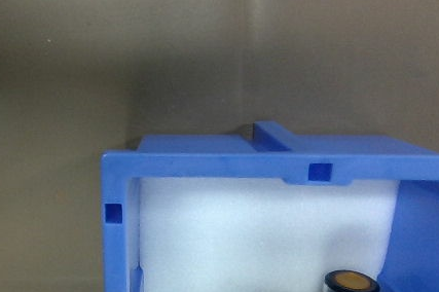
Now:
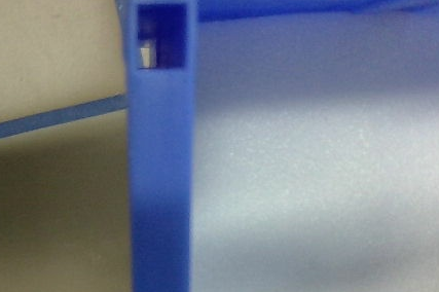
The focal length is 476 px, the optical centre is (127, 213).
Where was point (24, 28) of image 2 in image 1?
out of view
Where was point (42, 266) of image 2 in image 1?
[117, 107]
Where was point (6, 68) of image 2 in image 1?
out of view
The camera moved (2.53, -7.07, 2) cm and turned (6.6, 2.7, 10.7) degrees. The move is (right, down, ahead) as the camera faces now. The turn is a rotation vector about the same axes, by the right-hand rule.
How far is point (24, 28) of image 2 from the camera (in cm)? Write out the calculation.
In image 1: out of view, so can't triangulate
Depth by eye ≈ 30.5 cm
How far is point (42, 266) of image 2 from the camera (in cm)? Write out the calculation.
In image 1: (117, 107)
Lens distortion: small
With the camera's turn undone = (117, 107) rotated by (-6.6, -2.7, -10.7) degrees = (81, 169)
Parallax in y = 169 − 266 = -97 px
Pixels from centre = 169 − 213 = -44 px
Depth = (focal length × move down − pixels from centre × move ahead) / parallax = (476 × (-7.07) − (-44) × 2) / (-97) = (-3365.32 − (-88)) / (-97) = -3277.32 / (-97) = 33.8 cm
